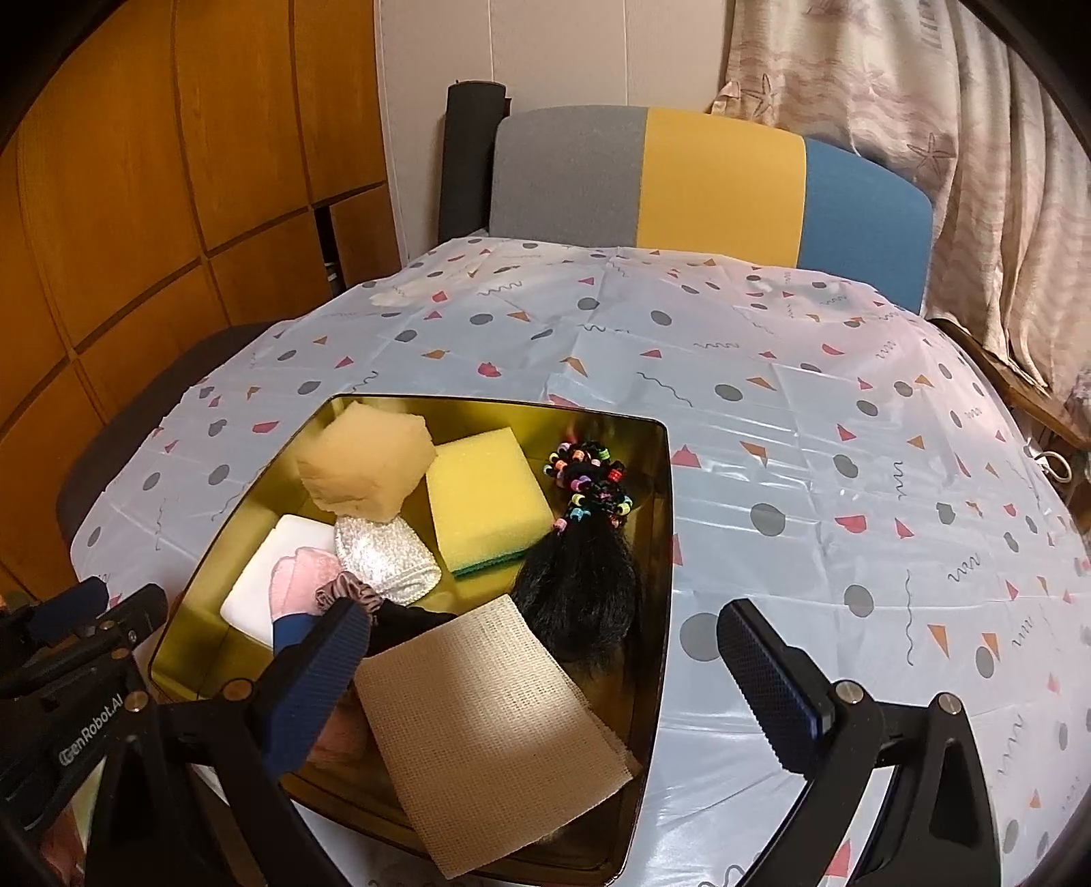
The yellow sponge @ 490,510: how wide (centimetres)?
6.8cm

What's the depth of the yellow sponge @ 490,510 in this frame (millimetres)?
251mm

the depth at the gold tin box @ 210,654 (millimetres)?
200mm

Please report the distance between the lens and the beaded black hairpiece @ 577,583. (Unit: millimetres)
211mm

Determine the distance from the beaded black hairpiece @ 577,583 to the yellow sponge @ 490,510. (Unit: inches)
2.9in

